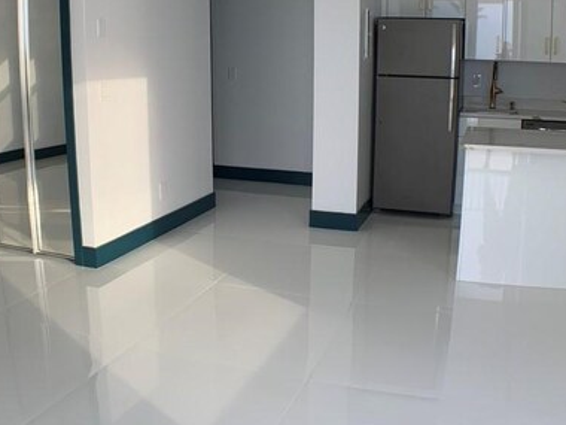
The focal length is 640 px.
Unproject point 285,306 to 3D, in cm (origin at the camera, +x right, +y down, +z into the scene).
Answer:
(2, 53, 370)

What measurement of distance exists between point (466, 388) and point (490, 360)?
1.02 ft

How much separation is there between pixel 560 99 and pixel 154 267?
399cm

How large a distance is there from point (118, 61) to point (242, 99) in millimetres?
2570

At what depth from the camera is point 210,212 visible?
567cm

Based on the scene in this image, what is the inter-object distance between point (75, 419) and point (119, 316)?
972 millimetres

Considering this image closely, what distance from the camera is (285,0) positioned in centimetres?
631

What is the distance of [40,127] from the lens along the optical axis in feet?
14.4

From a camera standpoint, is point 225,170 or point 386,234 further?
point 225,170

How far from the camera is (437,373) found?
296 cm

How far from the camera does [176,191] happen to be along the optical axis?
202 inches

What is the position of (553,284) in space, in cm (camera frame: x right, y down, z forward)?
(169, 44, 394)

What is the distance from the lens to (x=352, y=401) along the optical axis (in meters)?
2.74

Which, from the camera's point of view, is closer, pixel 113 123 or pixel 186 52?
pixel 113 123

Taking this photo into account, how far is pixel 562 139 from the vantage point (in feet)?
13.0

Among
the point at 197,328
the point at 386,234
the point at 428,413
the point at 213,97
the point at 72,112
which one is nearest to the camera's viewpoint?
the point at 428,413

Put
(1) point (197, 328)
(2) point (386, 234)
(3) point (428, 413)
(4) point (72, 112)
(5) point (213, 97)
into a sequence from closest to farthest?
(3) point (428, 413), (1) point (197, 328), (4) point (72, 112), (2) point (386, 234), (5) point (213, 97)

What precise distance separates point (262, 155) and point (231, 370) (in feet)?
13.2

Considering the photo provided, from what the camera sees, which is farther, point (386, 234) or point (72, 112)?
point (386, 234)

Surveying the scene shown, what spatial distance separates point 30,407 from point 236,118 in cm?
448

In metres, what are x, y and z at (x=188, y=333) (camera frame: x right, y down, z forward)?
(-0.49, 0.62, 3.39)

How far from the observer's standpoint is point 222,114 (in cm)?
686

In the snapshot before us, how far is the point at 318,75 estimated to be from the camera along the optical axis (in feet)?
16.1
